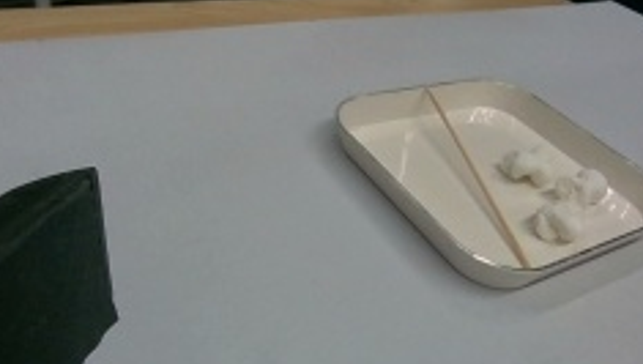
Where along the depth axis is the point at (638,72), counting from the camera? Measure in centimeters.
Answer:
50.1
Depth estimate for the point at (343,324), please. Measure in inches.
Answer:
9.3
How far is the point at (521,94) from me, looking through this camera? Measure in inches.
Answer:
15.4
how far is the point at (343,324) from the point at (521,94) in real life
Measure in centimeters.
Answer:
23.0
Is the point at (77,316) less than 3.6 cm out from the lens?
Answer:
No.
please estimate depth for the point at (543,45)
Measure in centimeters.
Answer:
51.6
